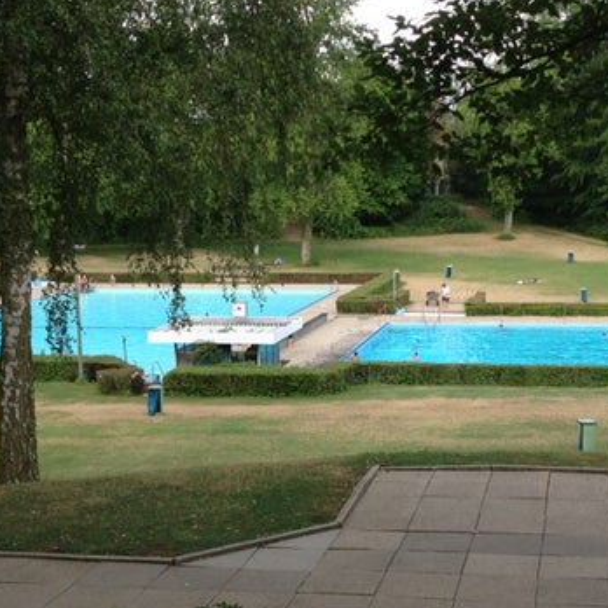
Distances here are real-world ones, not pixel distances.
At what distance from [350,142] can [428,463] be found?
211 inches

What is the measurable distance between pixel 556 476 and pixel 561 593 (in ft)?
11.1

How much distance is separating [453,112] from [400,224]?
57.1 meters

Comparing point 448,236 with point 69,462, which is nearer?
point 69,462

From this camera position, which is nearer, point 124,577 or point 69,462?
point 124,577

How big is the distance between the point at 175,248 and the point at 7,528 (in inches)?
128

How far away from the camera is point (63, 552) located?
8506 mm

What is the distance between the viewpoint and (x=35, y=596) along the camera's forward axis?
7581 mm

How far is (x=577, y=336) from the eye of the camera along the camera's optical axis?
32391 mm

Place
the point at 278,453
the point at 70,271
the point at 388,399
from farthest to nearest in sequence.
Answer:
the point at 388,399
the point at 278,453
the point at 70,271

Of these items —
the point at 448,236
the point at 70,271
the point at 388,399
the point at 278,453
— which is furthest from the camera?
the point at 448,236

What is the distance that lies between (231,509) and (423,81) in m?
4.78

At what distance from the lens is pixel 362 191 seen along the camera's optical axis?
53379mm

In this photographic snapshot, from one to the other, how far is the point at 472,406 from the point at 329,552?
1279 centimetres

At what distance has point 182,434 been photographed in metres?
18.6

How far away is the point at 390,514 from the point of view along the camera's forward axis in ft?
30.4

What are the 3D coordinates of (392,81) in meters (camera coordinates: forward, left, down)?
(6.67, -0.60, -1.50)

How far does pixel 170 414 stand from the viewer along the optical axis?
21278mm

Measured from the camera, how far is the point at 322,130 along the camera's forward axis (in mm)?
9814

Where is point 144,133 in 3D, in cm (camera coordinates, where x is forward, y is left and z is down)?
(961, 152, -163)

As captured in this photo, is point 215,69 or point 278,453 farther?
point 278,453

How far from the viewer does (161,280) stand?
1113 cm

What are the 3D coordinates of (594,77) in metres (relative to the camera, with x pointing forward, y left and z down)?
(7.03, -2.10, -1.63)
